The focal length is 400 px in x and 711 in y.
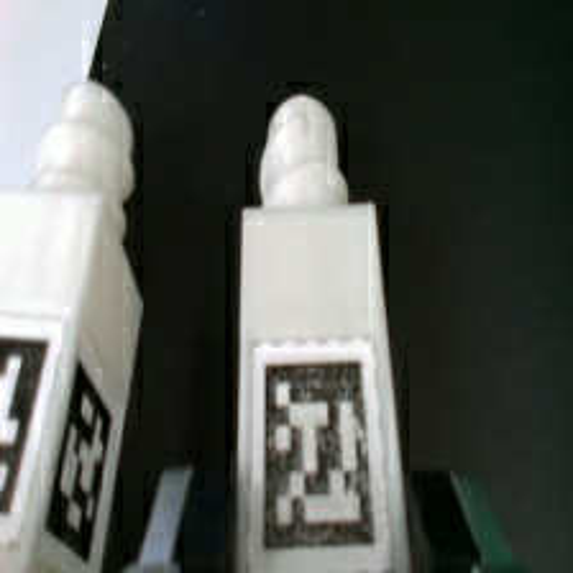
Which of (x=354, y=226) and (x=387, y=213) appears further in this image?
(x=387, y=213)

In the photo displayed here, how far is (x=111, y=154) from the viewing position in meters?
0.097

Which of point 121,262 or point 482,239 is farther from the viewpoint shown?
point 482,239

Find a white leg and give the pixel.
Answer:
[313,308]

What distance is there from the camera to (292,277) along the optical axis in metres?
0.083

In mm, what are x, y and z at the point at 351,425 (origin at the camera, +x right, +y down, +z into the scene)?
(11, 15, 72)

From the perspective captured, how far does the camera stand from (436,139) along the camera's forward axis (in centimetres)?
13.5

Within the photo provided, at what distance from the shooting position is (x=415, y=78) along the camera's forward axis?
0.144 m

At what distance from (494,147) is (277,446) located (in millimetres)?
104

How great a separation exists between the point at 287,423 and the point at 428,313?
0.196 feet

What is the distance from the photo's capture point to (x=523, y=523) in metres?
0.098

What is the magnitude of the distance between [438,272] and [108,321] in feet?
0.294

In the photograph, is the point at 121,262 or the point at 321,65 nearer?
the point at 121,262

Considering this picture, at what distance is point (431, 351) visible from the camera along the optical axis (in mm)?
112

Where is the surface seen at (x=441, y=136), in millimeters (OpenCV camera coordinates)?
(50, -27, 135)

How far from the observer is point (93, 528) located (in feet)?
0.266

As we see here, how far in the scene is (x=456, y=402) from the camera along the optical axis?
108 mm
